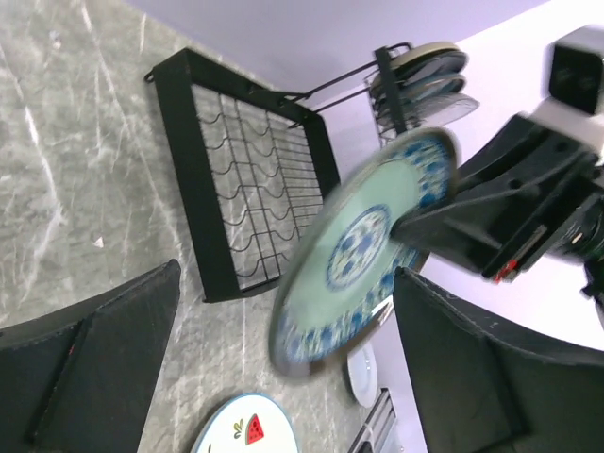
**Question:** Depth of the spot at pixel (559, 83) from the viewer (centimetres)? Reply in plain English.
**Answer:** The spot at pixel (559, 83) has a depth from the camera of 23.9 centimeters.

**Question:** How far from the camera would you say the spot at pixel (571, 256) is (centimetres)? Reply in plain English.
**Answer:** The depth at the spot at pixel (571, 256) is 27.4 centimeters.

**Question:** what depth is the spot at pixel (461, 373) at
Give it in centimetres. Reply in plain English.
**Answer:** The spot at pixel (461, 373) sits 8.5 centimeters from the camera.

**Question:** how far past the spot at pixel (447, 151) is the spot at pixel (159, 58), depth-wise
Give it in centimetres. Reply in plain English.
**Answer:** The spot at pixel (159, 58) sits deeper in the scene than the spot at pixel (447, 151), by 28.5 centimeters.

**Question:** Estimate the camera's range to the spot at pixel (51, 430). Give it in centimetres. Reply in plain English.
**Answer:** The distance from the camera to the spot at pixel (51, 430) is 7.4 centimeters.

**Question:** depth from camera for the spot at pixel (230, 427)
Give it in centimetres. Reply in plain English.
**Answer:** The spot at pixel (230, 427) is at a depth of 40.8 centimeters.

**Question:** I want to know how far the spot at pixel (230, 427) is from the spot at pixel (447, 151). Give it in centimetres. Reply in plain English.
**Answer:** The actual distance between the spot at pixel (230, 427) and the spot at pixel (447, 151) is close to 37.4 centimeters.

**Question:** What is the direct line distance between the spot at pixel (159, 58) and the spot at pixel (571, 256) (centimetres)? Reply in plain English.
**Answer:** The Euclidean distance from the spot at pixel (159, 58) to the spot at pixel (571, 256) measures 49.3 centimeters.

